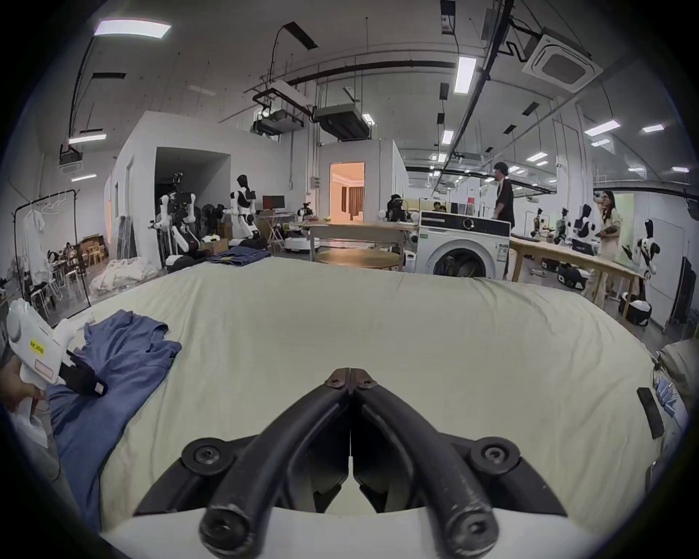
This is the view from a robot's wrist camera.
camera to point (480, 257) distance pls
109.3 centimetres.
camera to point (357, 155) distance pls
558.9 centimetres.
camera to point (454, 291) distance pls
65.0 centimetres.
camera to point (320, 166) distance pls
596.0 centimetres.
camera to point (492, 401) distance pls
22.2 centimetres.
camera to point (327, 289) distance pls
65.6 centimetres.
